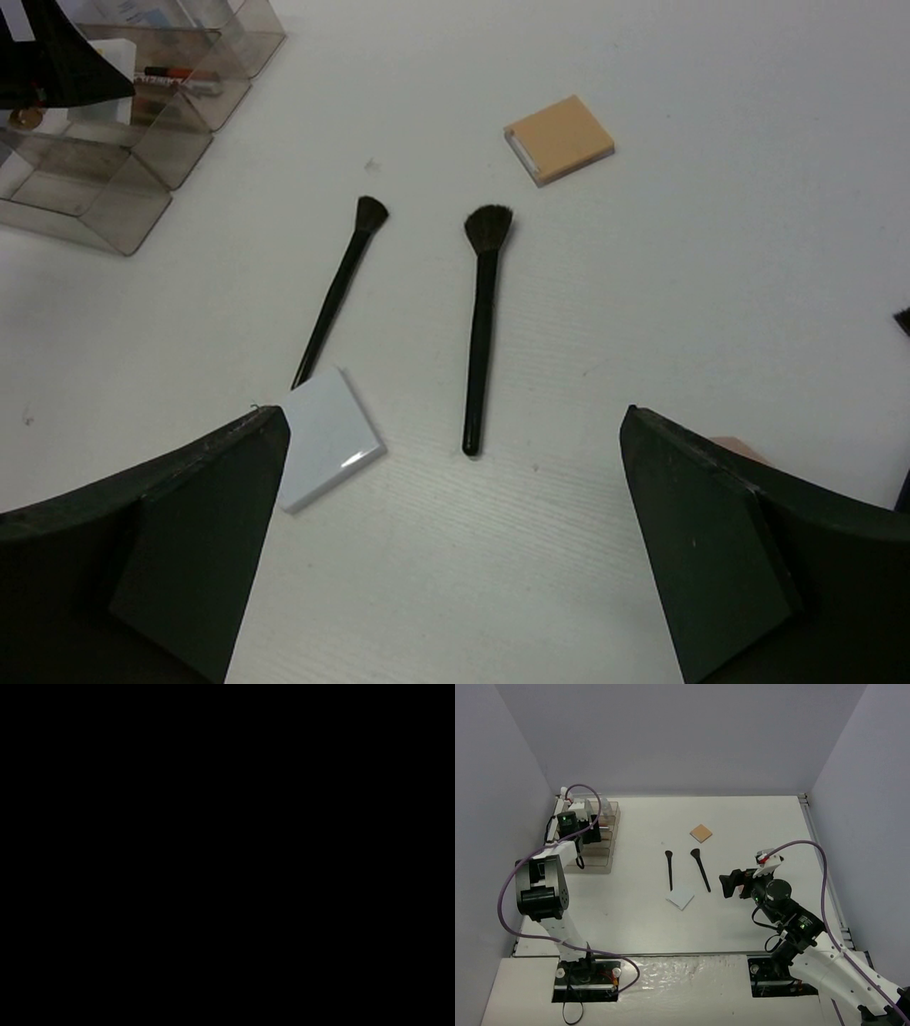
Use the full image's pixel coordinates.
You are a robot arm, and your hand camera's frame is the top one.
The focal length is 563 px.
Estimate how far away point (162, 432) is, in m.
0.42
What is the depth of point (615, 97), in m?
0.46
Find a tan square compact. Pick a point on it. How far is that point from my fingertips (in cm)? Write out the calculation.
Where the fingertips would meet: pixel (450, 419), depth ≈ 14.9 cm
Tan square compact: pixel (557, 139), depth ≈ 44.4 cm
Forward = object depth - fingertip depth = 44.4 - 14.9 = 29.5 cm
Right of the fingertips ≈ 8.6 cm
Down from the fingertips ≈ -18.0 cm
Straight-line distance = √(forward² + right² + down²) = √(29.5² + 8.6² + (-18.0)²) = 35.6 cm
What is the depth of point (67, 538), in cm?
6.6
